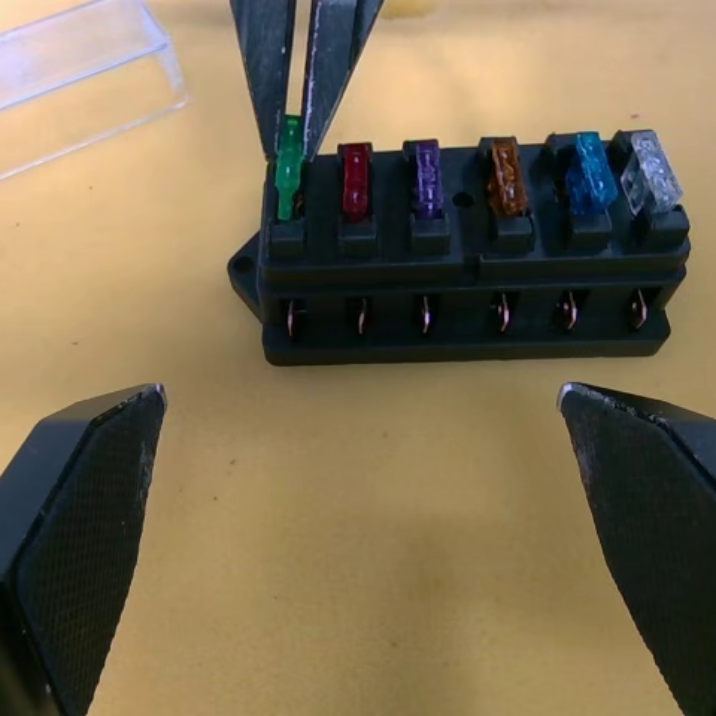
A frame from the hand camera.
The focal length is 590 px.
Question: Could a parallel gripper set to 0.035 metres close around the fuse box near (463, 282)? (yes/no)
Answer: no

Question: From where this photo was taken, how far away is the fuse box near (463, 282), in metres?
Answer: Its depth is about 0.130 metres.

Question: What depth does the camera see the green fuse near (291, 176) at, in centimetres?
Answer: Close to 12.7 centimetres.

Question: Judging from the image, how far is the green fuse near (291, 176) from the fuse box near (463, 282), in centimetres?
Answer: About 4.4 centimetres apart.

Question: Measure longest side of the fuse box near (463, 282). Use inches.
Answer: around 4.1 inches

